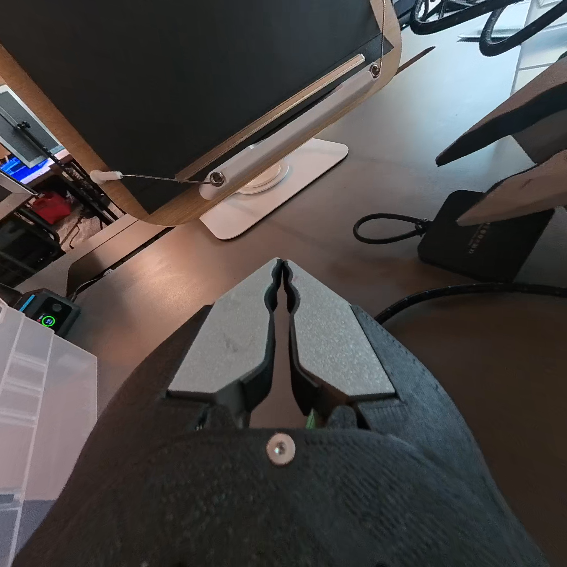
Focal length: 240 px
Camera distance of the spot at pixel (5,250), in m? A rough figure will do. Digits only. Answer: 1.42
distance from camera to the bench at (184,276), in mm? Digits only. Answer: 293
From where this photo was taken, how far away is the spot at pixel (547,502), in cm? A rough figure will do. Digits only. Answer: 10
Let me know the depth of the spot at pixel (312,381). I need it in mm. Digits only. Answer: 68
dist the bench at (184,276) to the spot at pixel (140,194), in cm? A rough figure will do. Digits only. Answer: 12
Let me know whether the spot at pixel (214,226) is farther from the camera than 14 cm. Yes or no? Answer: yes
